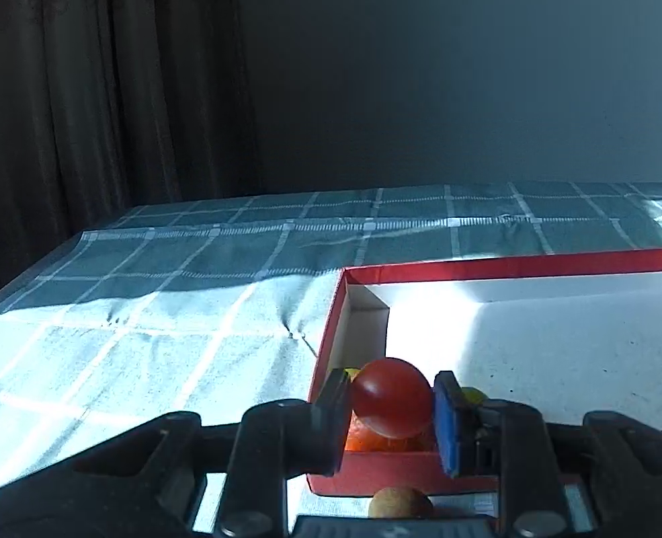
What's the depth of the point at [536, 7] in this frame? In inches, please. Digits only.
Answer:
37.7
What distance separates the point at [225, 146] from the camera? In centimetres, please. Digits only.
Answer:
131.9
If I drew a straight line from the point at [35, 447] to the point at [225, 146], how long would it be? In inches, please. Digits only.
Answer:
45.3
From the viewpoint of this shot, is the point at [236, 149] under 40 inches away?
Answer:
No.
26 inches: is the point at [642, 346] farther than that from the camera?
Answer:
No.
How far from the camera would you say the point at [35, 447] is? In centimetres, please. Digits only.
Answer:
26.0
